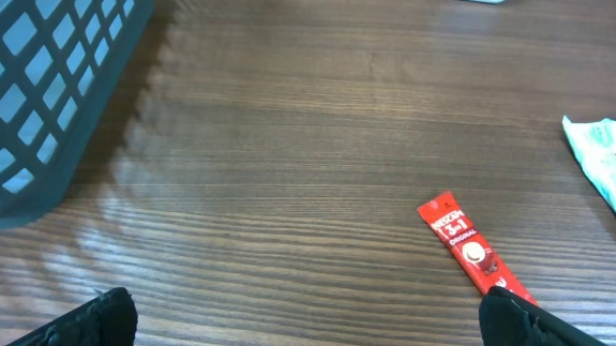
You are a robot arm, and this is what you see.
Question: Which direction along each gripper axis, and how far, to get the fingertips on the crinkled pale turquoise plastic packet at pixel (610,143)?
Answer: Right: 11.3 in / down: 1.5 in / forward: 9.5 in

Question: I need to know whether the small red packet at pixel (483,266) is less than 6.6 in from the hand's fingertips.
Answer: No

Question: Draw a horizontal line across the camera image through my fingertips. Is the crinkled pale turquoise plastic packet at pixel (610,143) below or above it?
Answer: Above

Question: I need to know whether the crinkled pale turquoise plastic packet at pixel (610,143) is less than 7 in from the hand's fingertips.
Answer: No

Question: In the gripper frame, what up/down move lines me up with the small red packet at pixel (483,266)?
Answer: Down: 4.0 in

